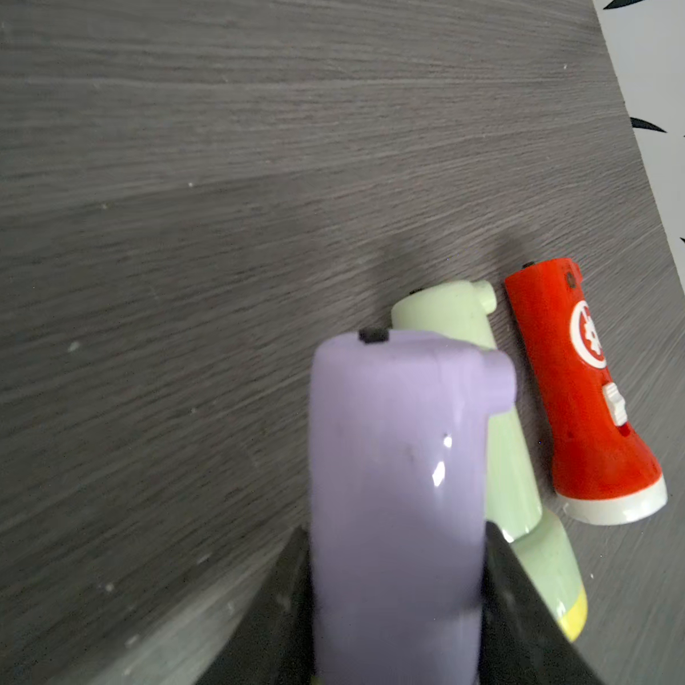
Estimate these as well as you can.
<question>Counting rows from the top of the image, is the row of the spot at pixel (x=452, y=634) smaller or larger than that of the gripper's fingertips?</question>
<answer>larger</answer>
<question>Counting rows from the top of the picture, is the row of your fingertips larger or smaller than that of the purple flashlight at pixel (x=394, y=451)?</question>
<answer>larger</answer>
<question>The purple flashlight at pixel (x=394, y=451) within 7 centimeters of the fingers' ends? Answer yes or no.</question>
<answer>yes</answer>
